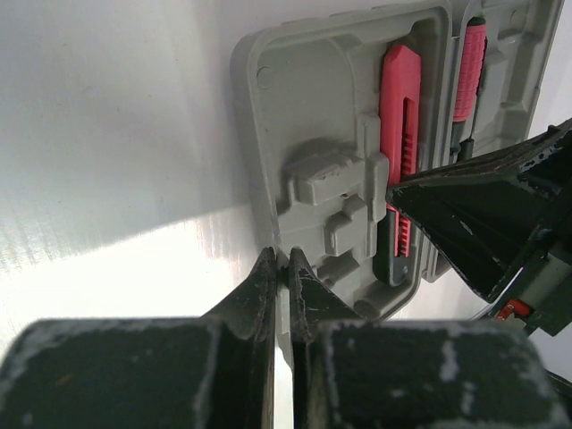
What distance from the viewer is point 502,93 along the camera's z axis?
25.7 centimetres

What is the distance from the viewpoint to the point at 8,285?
117 millimetres

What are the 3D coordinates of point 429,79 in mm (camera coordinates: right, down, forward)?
(77, -74, 188)

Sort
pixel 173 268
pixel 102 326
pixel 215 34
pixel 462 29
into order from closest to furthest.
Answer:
pixel 102 326 < pixel 215 34 < pixel 173 268 < pixel 462 29

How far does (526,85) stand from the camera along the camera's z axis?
255mm

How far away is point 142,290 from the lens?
0.490 ft

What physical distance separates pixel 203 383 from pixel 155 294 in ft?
0.439

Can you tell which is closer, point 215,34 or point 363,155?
point 215,34

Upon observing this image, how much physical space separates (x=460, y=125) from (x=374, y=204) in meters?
0.079

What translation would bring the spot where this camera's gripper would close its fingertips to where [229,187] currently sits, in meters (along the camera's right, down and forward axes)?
(-0.025, -0.031, 0.008)

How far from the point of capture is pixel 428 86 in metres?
0.190

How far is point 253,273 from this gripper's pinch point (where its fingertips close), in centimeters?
3.7

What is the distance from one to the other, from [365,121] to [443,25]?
0.059 metres

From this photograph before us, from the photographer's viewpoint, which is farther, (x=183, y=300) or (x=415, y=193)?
(x=415, y=193)

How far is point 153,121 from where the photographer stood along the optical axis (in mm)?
126

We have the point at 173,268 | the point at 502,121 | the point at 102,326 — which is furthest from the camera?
the point at 502,121

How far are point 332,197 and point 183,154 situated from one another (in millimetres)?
74

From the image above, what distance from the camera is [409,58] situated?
0.576ft

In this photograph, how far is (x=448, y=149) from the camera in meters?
0.217

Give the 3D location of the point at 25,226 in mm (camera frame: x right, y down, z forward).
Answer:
(-87, 4, 114)

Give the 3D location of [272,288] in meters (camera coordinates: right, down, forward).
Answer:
(-0.005, 0.021, 0.100)

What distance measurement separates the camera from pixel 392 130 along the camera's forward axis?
19.0cm

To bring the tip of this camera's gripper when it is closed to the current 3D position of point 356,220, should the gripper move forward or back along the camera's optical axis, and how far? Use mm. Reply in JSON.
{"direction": "forward", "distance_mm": 46}

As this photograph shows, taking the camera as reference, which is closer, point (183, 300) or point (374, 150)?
point (183, 300)

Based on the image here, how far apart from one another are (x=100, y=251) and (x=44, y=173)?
35mm

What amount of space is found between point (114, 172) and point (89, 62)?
0.037 m

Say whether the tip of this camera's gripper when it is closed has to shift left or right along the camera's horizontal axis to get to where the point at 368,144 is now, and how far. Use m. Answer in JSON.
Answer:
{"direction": "right", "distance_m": 0.046}
